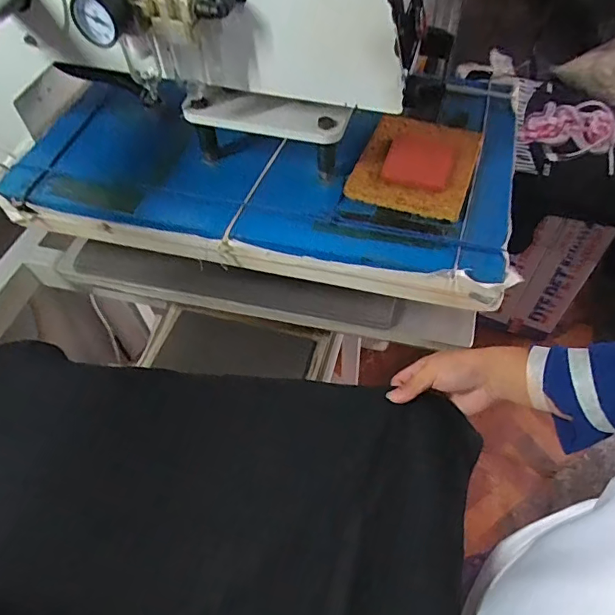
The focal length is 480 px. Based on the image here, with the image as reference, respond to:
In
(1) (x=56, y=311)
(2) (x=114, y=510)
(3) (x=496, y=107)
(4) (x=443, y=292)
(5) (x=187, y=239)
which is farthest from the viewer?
(1) (x=56, y=311)

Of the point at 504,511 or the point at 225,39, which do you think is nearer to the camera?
the point at 225,39

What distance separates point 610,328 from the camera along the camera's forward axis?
1726 millimetres

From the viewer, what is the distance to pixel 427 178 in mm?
595

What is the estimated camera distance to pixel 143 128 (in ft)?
2.35

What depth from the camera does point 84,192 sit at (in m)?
0.63

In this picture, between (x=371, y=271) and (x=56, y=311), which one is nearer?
(x=371, y=271)

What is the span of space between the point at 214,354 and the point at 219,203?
294 mm

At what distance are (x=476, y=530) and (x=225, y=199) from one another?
116.1cm

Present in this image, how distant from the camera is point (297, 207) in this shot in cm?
58.5

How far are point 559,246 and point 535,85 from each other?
44.0 cm

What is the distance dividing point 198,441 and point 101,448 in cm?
10.4

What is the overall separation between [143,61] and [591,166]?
113.2 cm

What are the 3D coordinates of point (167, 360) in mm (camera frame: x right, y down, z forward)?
(-222, 91, 800)

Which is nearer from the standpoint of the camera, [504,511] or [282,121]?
[282,121]

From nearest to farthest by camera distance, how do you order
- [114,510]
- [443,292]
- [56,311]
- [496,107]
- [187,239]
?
[114,510] → [443,292] → [187,239] → [496,107] → [56,311]

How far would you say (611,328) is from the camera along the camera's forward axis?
1.73 metres

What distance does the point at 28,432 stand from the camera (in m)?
0.55

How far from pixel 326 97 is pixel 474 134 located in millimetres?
222

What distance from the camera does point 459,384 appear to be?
1.672 feet

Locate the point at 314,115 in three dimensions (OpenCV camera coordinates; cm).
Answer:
(1.2, -20.9, 57.3)

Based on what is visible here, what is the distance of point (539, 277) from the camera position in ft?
4.92

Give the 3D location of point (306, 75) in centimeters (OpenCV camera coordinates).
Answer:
(0.3, -23.5, 53.9)
